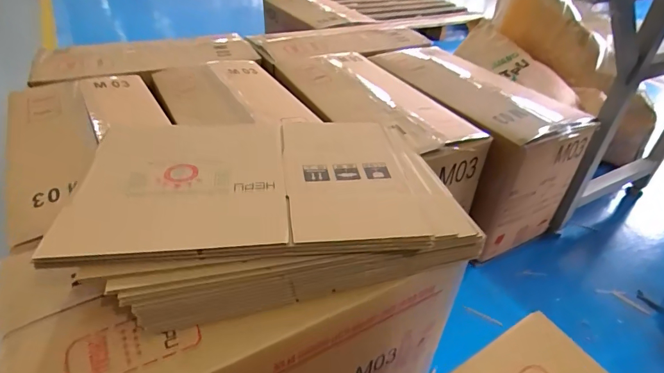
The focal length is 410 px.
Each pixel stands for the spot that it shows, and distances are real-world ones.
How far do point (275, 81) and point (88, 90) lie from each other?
0.43 m

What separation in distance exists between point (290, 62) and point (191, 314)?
0.93 metres

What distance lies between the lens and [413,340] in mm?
672

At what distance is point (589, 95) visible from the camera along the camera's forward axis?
56.49 inches

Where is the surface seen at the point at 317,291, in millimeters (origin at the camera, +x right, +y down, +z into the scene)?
(-18, 128, 502)

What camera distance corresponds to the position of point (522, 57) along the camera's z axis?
1539mm

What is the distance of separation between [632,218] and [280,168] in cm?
164.5

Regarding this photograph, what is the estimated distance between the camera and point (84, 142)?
2.731ft

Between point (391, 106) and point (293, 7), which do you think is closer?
point (391, 106)

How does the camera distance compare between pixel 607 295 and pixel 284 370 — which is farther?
pixel 607 295

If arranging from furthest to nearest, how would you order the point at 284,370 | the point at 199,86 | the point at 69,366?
the point at 199,86 > the point at 284,370 > the point at 69,366

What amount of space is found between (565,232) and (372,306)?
101.9 centimetres

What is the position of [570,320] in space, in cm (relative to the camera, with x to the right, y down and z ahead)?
(57.2, 32.0, 98.7)

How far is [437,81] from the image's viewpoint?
47.25 inches

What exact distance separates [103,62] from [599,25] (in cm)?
166.2

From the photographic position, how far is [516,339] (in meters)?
0.46

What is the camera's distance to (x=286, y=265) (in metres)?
0.47

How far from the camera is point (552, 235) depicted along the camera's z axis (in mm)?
1224

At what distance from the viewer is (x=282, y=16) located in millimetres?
1627

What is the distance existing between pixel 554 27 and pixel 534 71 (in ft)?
0.73

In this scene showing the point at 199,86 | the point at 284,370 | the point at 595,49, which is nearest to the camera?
the point at 284,370

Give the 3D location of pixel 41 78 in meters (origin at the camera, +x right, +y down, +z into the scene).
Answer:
(-0.693, -0.258, 0.986)

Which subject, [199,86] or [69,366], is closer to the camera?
[69,366]
